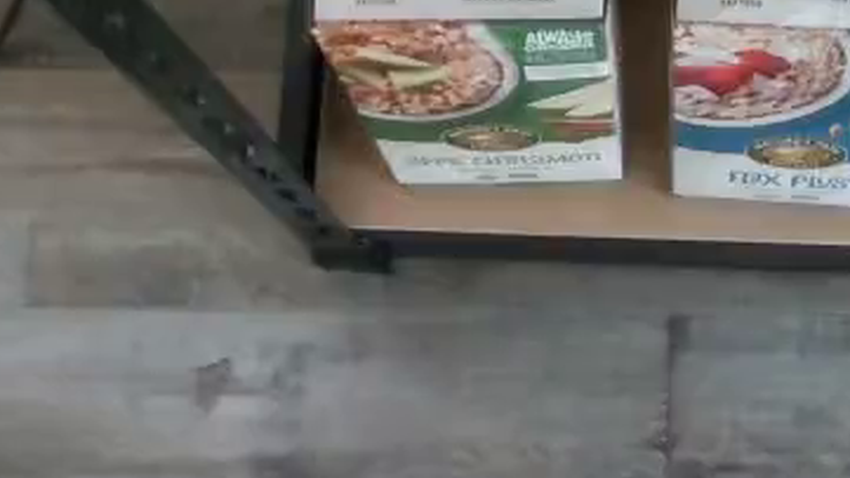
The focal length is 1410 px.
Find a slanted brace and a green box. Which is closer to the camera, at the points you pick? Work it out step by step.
Slanted brace: pixel (97, 1), depth ≈ 50.1 cm
Green box: pixel (467, 38), depth ≈ 59.6 cm
Comparison: 50.1 < 59.6
Closer to the camera: slanted brace
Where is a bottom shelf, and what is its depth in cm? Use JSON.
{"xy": [825, 253], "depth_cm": 79.8}
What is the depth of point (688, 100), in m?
0.652
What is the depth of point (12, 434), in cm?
87.6
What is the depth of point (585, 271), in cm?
86.2
